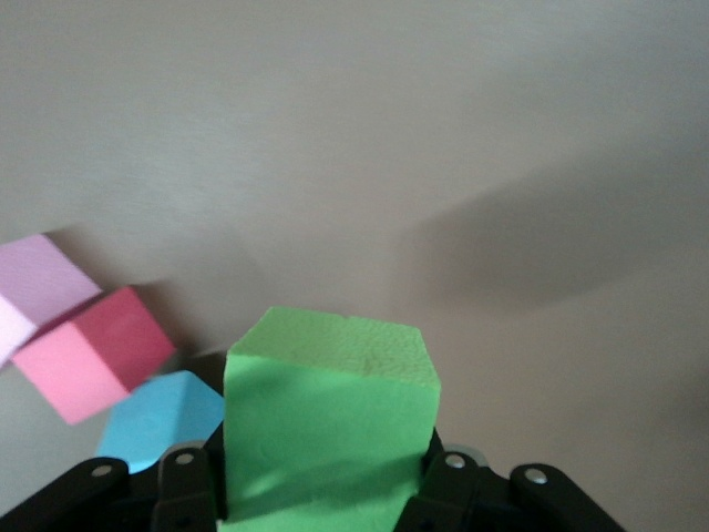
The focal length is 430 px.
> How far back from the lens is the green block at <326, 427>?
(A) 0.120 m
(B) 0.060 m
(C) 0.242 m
A
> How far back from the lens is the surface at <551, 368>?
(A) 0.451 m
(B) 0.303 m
B
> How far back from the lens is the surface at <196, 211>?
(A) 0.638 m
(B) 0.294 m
B
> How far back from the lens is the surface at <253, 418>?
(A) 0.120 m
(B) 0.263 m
A
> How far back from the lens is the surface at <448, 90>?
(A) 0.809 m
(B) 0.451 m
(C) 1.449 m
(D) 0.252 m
D
